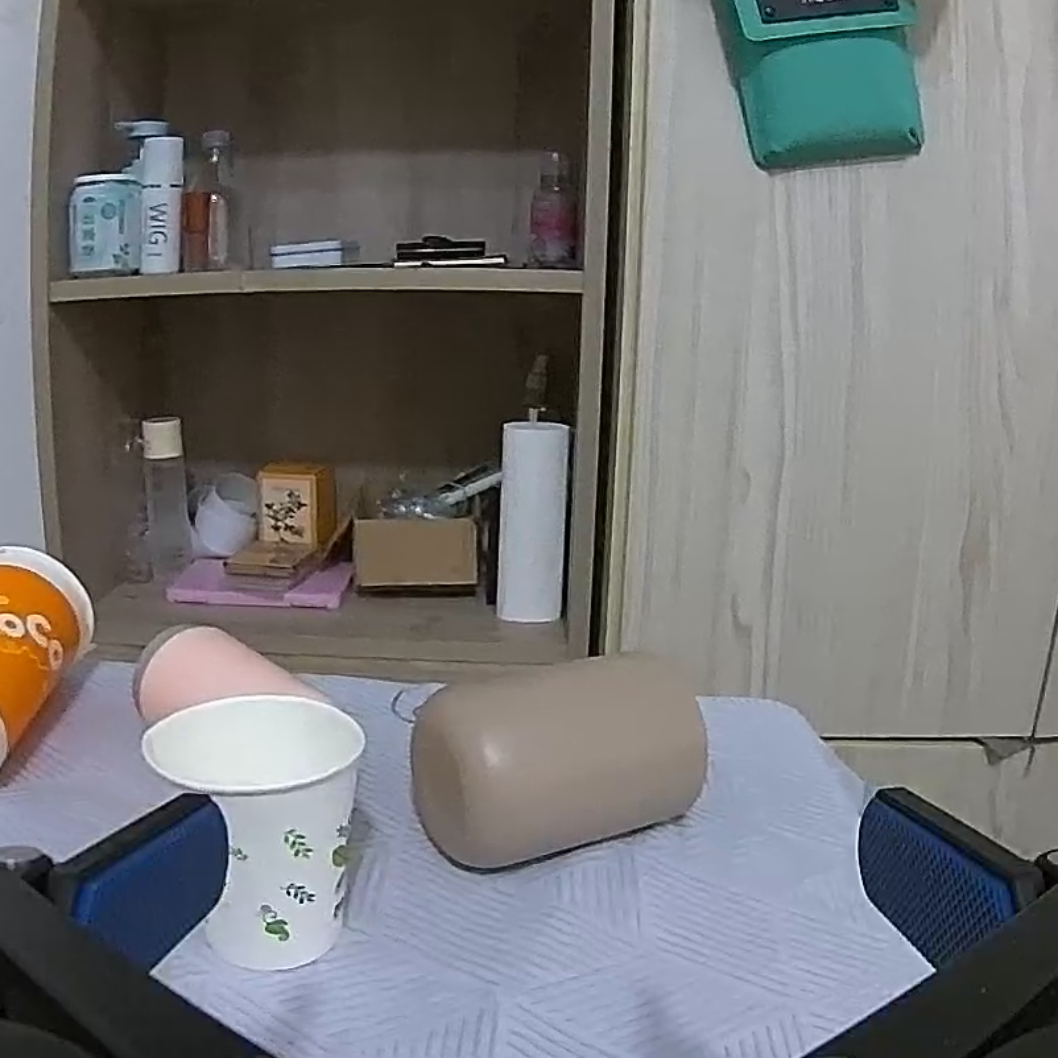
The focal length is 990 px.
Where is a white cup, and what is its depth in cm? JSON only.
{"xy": [269, 900], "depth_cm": 29.5}
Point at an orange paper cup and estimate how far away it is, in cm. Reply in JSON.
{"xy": [12, 620], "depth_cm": 43.0}
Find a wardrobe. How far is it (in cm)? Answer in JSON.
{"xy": [914, 501], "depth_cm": 71.0}
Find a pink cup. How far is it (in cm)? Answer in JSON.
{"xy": [189, 668], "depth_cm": 41.3}
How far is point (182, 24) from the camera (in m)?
0.87
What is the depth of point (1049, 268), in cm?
65.4
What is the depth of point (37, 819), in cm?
37.8
